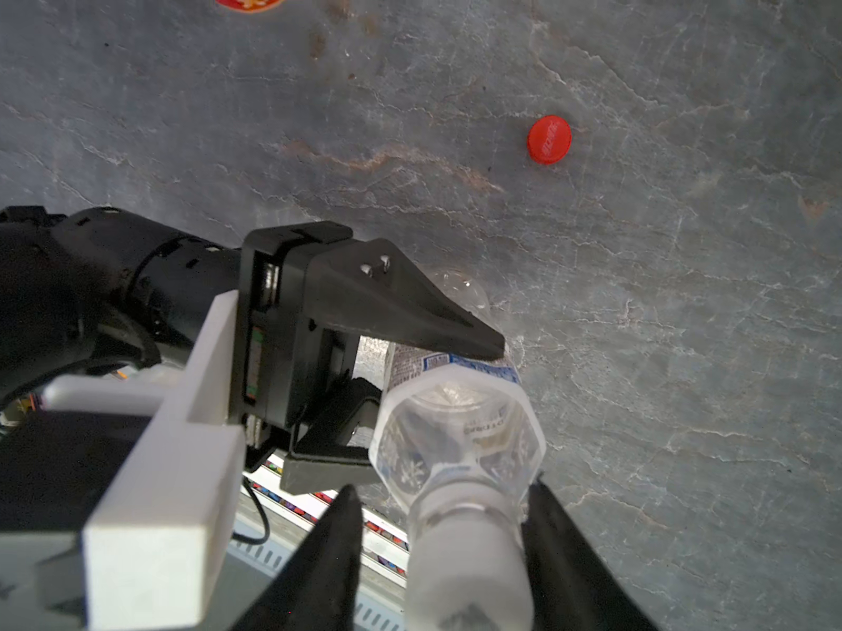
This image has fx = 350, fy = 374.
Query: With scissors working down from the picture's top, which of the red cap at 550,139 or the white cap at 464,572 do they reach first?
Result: the red cap
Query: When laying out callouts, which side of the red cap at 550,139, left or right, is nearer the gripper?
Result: left
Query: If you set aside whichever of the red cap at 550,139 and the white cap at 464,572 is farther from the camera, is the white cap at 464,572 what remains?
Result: yes
